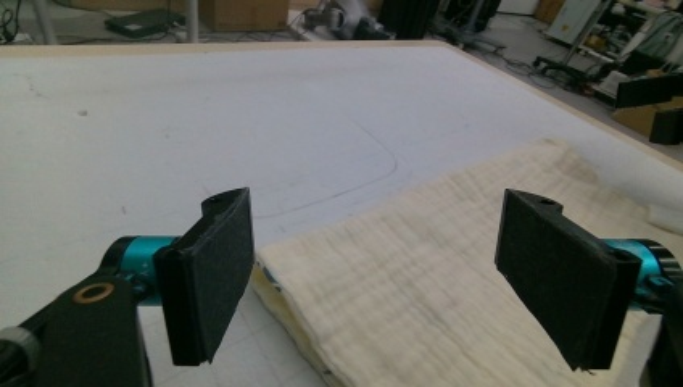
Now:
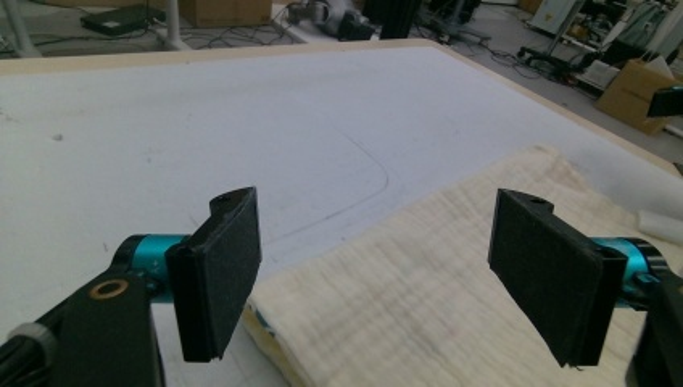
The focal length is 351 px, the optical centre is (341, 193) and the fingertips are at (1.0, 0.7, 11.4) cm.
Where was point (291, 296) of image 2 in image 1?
[298, 258]
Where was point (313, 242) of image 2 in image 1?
[321, 215]
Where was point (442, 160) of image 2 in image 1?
[450, 148]
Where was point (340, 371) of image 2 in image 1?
[343, 329]
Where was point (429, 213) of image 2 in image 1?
[436, 194]
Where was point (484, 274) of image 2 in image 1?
[487, 253]
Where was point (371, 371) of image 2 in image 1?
[373, 331]
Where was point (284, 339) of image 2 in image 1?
[290, 293]
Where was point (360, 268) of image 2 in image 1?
[365, 238]
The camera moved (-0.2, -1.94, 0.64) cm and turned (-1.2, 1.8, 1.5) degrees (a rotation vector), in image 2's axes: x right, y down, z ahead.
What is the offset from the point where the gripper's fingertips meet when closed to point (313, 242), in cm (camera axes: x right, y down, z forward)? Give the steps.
Match in image 1: (321, 215)
Lens distortion: small
Corrected for the turn = (321, 215) rotated by (1.2, -1.8, -1.5) degrees = (310, 208)
Disparity in y = 208 - 242 = -34 px
Pixels from centre = 208 - 193 = 15 px
Depth = (focal length * move down - pixels from centre * move ahead) / disparity = (351 * (-1.94) - 15 * 0.64) / (-34) = (-680.94 - 9.6) / (-34) = -690.54 / (-34) = 20.3 cm
Right of the camera = (x - centre x) * depth / focal length = (313 - 341) * 20.3 / 351 = -1.6 cm
Down from the camera = (y - centre y) * depth / focal length = (242 - 193) * 20.3 / 351 = 2.8 cm
Offset = (right, down, depth) - fingertips = (-1.6, 2.8, 20.3) - (1.0, 0.7, 11.4) = (-2.6, 2.1, 8.9) cm
If I closed now, would that point be between the fingertips? no
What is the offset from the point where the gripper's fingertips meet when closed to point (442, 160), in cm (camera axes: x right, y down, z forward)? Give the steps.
Match in image 1: (450, 148)
Lens distortion: small
Corrected for the turn = (450, 148) rotated by (1.2, -1.8, -1.5) degrees = (437, 138)
Disparity in y = 138 - 160 = -22 px
Pixels from centre = 138 - 193 = -55 px
Depth = (focal length * move down - pixels from centre * move ahead) / disparity = (351 * (-1.94) - (-55) * 0.64) / (-22) = (-680.94 - (-35.2)) / (-22) = -645.74 / (-22) = 29.4 cm
Right of the camera = (x - centre x) * depth / focal length = (442 - 341) * 29.4 / 351 = 8.5 cm
Down from the camera = (y - centre y) * depth / focal length = (160 - 193) * 29.4 / 351 = -2.8 cm
Offset = (right, down, depth) - fingertips = (8.5, -2.8, 29.4) - (1.0, 0.7, 11.4) = (7.5, -3.5, 18.0) cm
If I closed now, would that point be between the fingertips? no
